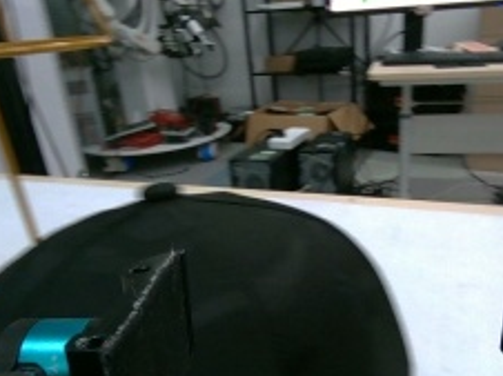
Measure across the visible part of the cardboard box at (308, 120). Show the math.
True span ≈ 67.9 cm
Opposite edges: (247, 123), (367, 118)
Apparent span = √((367 - 247)² + (123 - 118)²) = 120 px
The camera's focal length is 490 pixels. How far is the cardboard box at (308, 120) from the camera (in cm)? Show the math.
Distance from the camera = focal length × true span / apparent span = 490 × 67.9 / 120 = 277.3 cm
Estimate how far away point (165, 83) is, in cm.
308.9
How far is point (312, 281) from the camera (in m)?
0.16
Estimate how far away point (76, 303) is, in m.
0.14
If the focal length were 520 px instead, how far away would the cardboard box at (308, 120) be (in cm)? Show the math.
Distance from the camera = focal length × true span / apparent span = 520 × 67.9 / 120 = 294.2 cm
